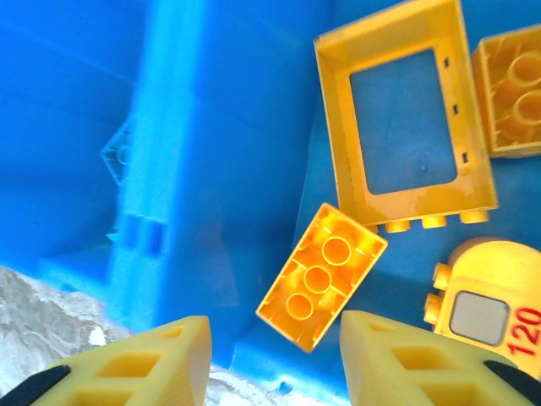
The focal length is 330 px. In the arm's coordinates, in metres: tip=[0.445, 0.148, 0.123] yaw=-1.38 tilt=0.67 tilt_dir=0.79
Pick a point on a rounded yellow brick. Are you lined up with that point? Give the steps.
Rounded yellow brick: at (486, 309)
Going straight down, the gripper lands at: (328, 293)
Gap right in the picture: about 0.062 m
Gap up in the picture: about -0.005 m
Picture right, in the arm's axes = (cos(yaw), sin(yaw)) = (cos(-1.38), sin(-1.38)) = (0.190, -0.982)
Picture up, in the arm's axes = (-sin(yaw), cos(yaw)) = (0.982, 0.190)
Move = gap right * picture right + gap up * picture up = 0.062 * (0.190, -0.982) + (-0.005) * (0.982, 0.190) = (0.007, -0.062) m
Goal = tip + move = (0.445, 0.148) + (0.007, -0.062) = (0.452, 0.086) m
Length of the move = sqrt(0.007^2 + (-0.062)^2) = 0.062 m
Lined up (within 0.02 m)? 0.062 >= 0.02, so no
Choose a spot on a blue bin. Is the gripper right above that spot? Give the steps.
Blue bin: at (211, 152)
Going straight down, the gripper lands at: (328, 293)
Gap right in the picture: about -0.025 m
Gap up in the picture: about 0.055 m
Picture right, in the arm's axes = (cos(yaw), sin(yaw)) = (cos(-1.38), sin(-1.38)) = (0.190, -0.982)
Picture up, in the arm's axes = (-sin(yaw), cos(yaw)) = (0.982, 0.190)
Move = gap right * picture right + gap up * picture up = -0.025 * (0.190, -0.982) + 0.055 * (0.982, 0.190) = (0.049, 0.035) m
Goal = tip + move = (0.445, 0.148) + (0.049, 0.035) = (0.494, 0.183) m
Length of the move = sqrt(0.049^2 + 0.035^2) = 0.060 m
Lined up (within 0.02 m)? 0.060 >= 0.02, so no
